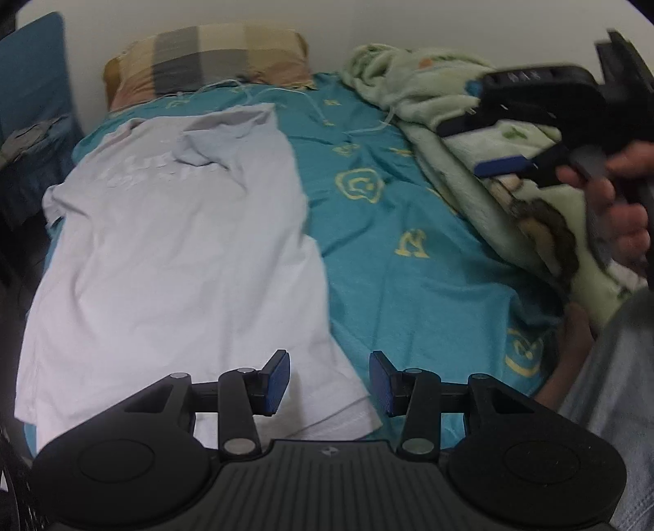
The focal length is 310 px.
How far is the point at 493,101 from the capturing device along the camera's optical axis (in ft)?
0.505

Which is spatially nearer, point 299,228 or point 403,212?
point 299,228

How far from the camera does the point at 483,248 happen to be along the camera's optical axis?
404 millimetres

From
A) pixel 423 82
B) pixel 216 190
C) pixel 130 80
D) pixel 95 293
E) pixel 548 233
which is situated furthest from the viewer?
pixel 130 80

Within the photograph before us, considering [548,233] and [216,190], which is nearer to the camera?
[548,233]

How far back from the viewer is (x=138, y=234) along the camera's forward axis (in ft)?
0.983

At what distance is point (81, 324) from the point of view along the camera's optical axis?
214 millimetres

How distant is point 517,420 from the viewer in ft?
0.206

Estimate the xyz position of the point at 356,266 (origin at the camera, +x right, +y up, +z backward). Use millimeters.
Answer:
(27, 19, -317)

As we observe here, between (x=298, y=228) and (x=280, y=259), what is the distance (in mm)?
50

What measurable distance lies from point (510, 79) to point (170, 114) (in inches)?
30.70

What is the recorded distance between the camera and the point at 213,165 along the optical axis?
41.9cm

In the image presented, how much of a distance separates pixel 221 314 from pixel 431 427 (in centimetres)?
21.7

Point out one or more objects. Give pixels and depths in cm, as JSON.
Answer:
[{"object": "pale lilac T-shirt", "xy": [172, 253], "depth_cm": 28.4}, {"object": "teal bed sheet", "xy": [393, 253], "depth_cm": 33.2}, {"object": "checked pillow", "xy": [204, 61], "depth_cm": 75.6}]

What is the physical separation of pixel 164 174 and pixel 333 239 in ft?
0.924

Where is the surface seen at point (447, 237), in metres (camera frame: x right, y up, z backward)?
(0.156, 0.064, -0.387)

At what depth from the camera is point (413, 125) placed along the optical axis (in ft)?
1.811

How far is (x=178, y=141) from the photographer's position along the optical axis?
424 millimetres
